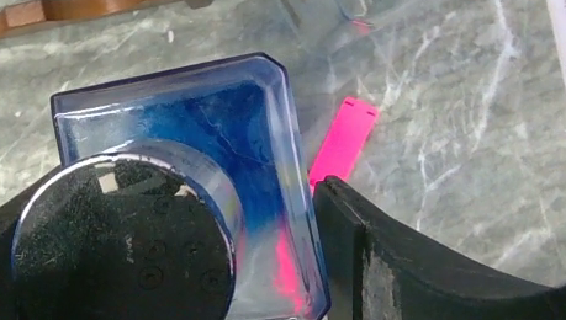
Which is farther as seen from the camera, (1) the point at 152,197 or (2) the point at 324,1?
(2) the point at 324,1

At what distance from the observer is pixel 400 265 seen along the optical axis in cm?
8.4

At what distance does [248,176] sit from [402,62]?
275 millimetres

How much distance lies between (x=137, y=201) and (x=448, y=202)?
338mm

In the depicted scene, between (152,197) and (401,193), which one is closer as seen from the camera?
(152,197)

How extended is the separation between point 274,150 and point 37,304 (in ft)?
0.21

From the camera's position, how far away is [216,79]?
5.19 inches

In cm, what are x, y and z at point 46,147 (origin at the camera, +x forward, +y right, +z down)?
(38.3, -17.7, -0.9)

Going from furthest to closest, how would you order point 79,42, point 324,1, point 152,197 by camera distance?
1. point 79,42
2. point 324,1
3. point 152,197

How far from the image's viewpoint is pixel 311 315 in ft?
0.45

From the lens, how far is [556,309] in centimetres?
4.6

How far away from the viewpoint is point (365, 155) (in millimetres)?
389

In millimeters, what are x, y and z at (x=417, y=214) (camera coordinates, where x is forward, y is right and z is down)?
(396, 94, 38)

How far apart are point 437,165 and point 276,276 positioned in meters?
0.28

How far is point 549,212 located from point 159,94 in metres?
0.35

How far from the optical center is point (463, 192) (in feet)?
1.30

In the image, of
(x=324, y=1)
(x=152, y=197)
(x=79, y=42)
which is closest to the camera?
(x=152, y=197)

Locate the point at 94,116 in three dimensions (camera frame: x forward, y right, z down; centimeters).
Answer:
(13.2, -4.8, -1.1)

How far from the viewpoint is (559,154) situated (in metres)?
0.40

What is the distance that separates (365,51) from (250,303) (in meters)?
0.28

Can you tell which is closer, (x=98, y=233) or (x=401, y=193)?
(x=98, y=233)

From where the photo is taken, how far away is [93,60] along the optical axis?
376 millimetres

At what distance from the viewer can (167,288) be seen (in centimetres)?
9.2
